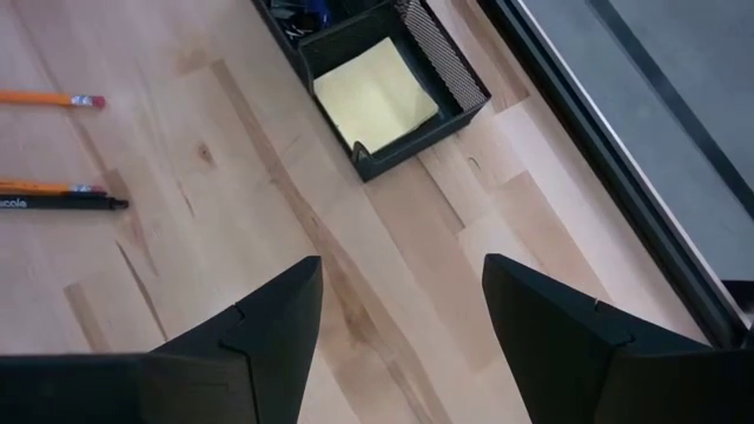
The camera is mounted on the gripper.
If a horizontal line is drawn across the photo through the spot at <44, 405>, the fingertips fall above it.
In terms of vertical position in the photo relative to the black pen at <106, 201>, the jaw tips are further down.
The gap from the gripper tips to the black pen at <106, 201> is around 26.6 centimeters.
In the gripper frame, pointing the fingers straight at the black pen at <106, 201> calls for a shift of 20.6 centimeters to the left and 3.5 centimeters down.
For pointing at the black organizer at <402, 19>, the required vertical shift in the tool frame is up.
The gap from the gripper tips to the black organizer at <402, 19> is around 27.6 centimeters.
